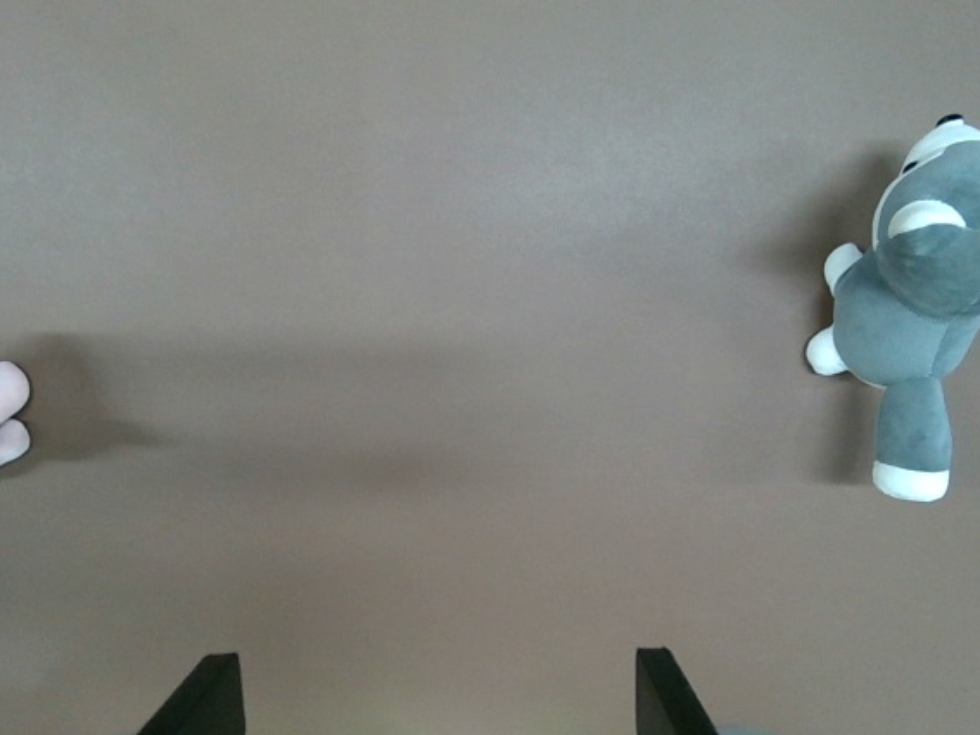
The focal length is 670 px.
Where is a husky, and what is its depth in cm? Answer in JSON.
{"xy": [923, 296], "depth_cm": 45.6}
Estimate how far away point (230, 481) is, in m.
0.63
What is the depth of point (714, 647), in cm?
65.5
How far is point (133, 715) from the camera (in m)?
0.69
